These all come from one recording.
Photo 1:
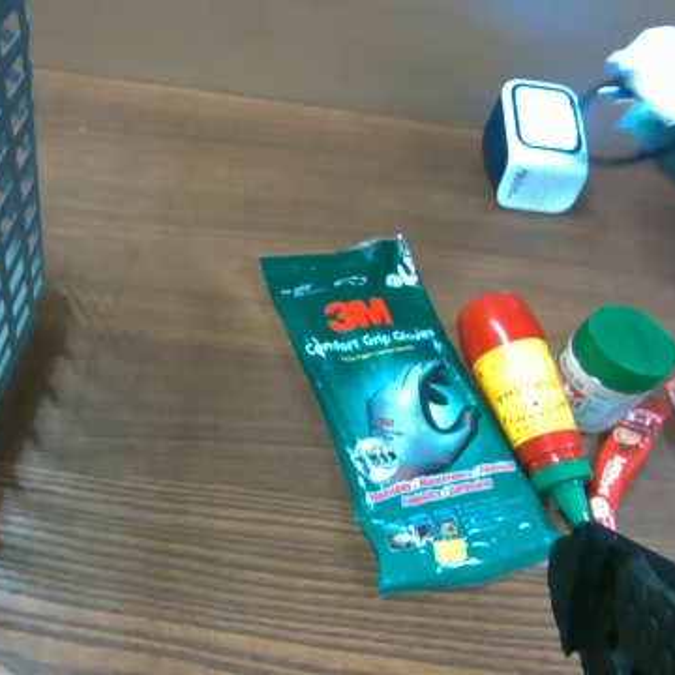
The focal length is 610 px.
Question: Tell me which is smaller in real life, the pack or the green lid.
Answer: The green lid.

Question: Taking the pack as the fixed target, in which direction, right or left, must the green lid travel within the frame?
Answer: Left.

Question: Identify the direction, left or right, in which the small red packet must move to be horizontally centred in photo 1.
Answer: Left.

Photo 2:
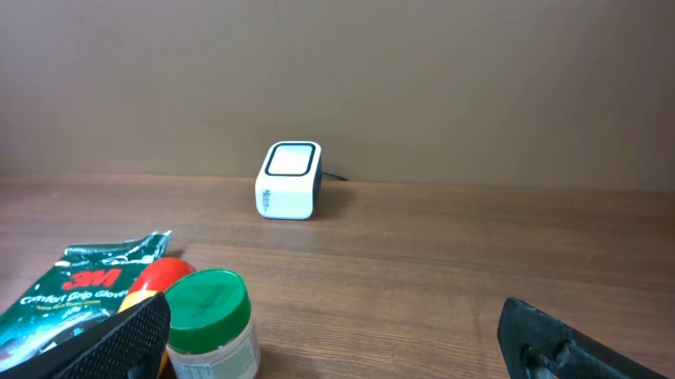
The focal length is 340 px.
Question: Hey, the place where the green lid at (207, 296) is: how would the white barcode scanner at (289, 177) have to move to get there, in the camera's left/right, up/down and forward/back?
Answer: 1.9 cm left / 9.0 cm down / 28.4 cm back.

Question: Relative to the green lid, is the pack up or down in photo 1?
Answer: Down.

